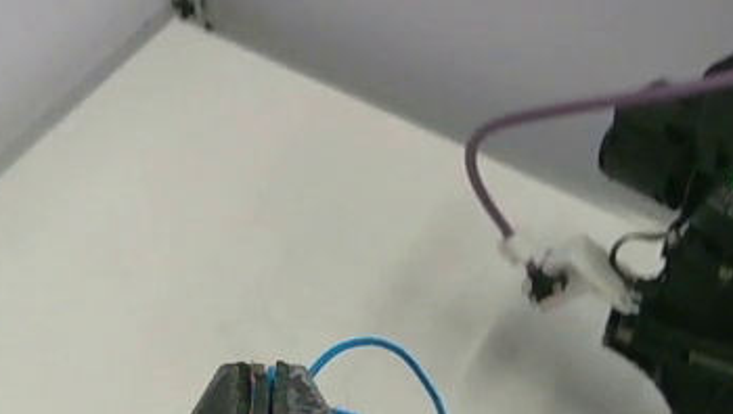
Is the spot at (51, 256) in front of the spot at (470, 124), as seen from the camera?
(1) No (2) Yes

(2) Yes

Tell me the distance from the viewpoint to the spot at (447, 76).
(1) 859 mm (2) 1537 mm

(1) 859 mm

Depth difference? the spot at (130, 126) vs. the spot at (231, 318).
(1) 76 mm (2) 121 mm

(2) 121 mm

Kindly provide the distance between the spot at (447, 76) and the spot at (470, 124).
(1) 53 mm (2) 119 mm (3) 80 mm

(1) 53 mm

